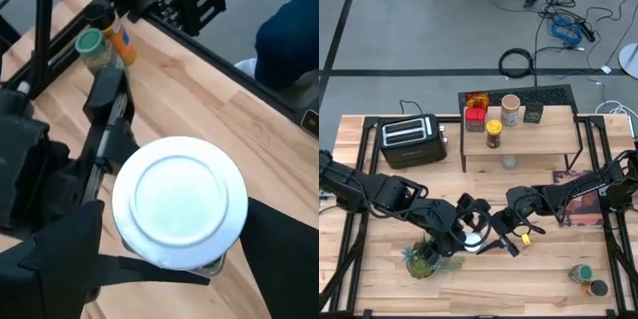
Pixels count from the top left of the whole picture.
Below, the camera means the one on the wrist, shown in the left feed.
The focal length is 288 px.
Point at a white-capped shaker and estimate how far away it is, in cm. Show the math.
Location: (180, 203)
Opposite edges: (112, 203), (248, 203)
Size in the image = 248 − 112 = 136 px
True size ≈ 4.4 cm
Depth = focal length × true size / size in the image = 288 × 4.4 / 136 = 9.3 cm
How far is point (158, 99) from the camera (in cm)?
47.2
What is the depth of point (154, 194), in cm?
9.3
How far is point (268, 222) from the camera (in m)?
0.084
